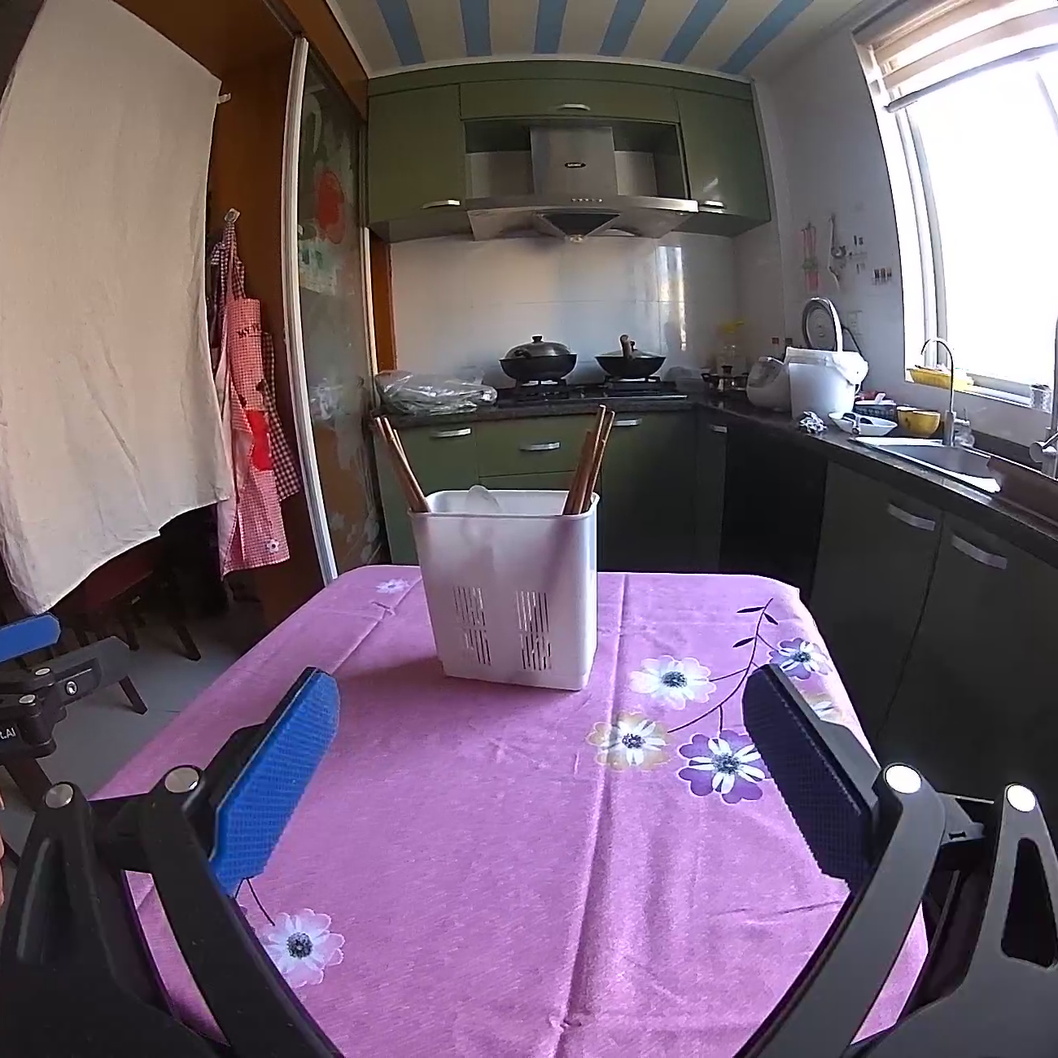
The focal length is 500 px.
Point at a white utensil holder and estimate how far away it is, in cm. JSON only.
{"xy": [509, 578], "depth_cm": 38.1}
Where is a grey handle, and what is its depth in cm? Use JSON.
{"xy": [898, 512], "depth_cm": 76.7}
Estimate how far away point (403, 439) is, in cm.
186.5
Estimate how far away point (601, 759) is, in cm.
33.3
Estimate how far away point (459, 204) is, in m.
1.67
